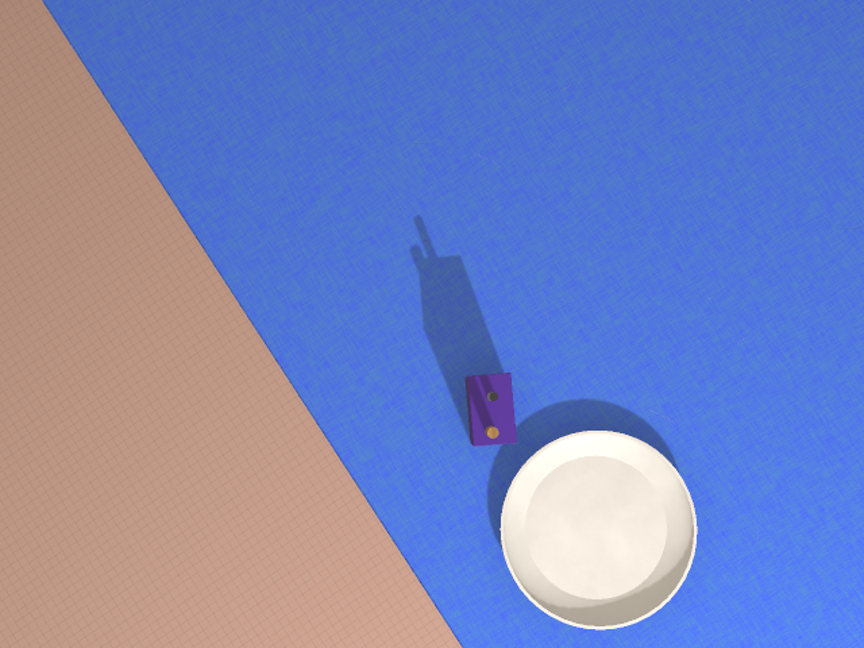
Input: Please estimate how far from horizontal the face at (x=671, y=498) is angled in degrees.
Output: 28°
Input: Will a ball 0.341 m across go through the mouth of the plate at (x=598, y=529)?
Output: No
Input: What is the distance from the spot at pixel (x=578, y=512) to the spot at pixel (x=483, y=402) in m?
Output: 0.165 m
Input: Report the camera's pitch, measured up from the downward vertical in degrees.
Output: 5°
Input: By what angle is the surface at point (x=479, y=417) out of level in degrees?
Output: 1°
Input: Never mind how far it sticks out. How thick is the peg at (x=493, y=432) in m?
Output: 0.010 m
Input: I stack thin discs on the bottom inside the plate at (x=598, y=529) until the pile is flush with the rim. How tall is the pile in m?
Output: 0.016 m
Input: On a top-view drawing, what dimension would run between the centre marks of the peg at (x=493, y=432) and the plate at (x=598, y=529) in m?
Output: 0.149 m
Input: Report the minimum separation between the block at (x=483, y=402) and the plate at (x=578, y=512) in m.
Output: 0.025 m
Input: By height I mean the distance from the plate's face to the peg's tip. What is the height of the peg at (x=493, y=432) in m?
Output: 0.037 m
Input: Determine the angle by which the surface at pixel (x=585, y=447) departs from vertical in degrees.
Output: 62°
